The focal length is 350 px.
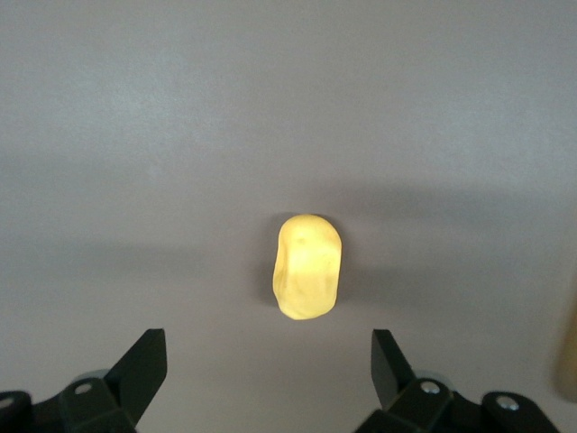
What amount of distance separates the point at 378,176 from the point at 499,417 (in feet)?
0.82

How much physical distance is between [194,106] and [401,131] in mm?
188

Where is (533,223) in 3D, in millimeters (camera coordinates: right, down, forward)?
(228, 3, 327)

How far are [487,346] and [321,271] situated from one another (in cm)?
20.3

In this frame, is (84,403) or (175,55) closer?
(84,403)

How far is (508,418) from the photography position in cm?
8.9

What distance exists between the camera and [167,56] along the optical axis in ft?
1.00

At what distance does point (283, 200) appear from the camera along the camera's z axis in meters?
0.33

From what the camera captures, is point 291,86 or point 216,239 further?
point 216,239

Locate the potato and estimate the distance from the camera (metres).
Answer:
[307, 265], 0.290 metres

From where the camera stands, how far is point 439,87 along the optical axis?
12.03 inches

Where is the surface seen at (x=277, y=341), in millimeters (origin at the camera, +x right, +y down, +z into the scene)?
(-14, 123, 355)

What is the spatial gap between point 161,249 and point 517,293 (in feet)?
1.15

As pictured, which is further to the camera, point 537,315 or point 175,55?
point 537,315

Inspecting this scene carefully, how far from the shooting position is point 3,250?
343 mm

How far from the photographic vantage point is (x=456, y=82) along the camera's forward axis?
0.30m

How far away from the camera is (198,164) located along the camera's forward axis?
32.3cm

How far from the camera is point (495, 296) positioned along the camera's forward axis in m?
0.34
